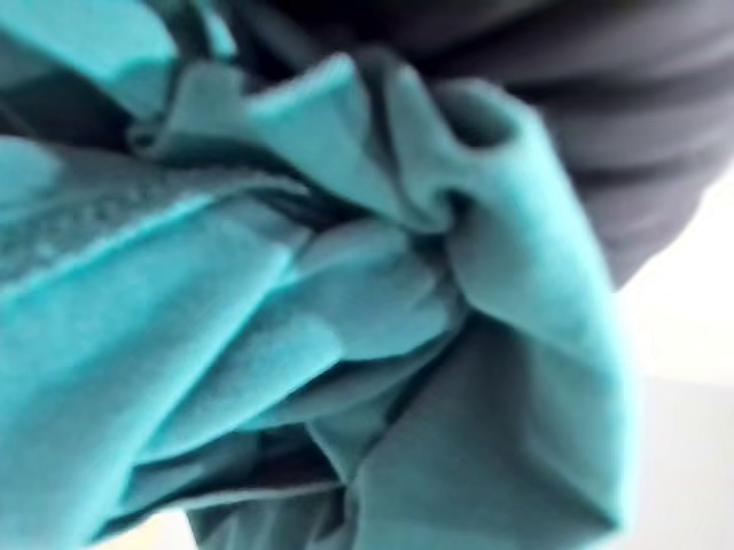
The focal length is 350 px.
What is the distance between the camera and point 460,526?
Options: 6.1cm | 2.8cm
6.1cm
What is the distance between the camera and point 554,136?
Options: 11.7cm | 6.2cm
6.2cm
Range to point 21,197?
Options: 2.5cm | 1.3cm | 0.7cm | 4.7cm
4.7cm
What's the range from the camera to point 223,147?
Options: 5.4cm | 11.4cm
5.4cm
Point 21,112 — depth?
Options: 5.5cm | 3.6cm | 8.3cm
5.5cm
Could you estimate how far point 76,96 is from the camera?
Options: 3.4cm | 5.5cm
5.5cm
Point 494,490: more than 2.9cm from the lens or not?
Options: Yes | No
Yes
